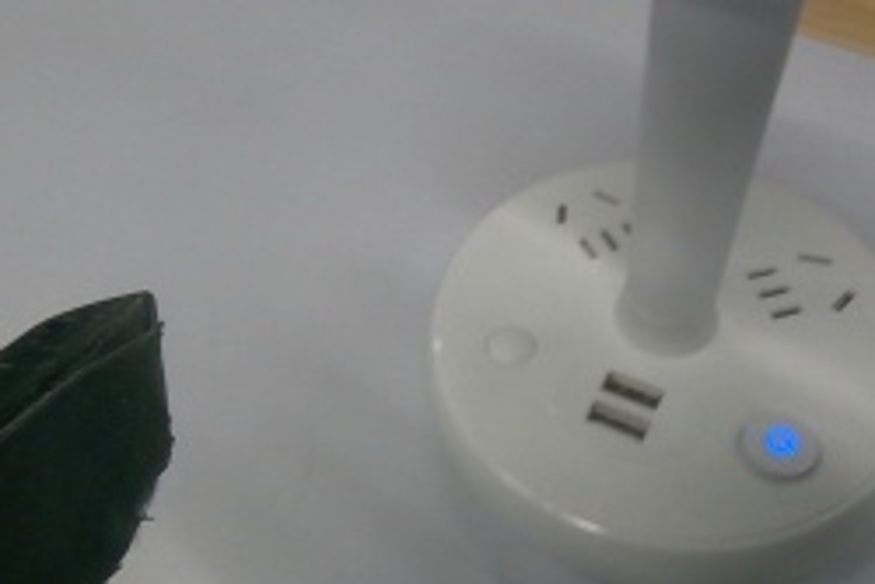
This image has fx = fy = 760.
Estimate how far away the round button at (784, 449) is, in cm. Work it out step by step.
Real size ≈ 1.6 cm
Endpoints: (743, 449), (820, 449)
Apparent size = 820 - 743 = 77 px
Depth = focal length × real size / apparent size = 760 × 1.6 / 77 = 15.8 cm
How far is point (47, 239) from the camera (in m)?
0.265
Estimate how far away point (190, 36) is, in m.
0.339
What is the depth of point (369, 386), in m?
0.215
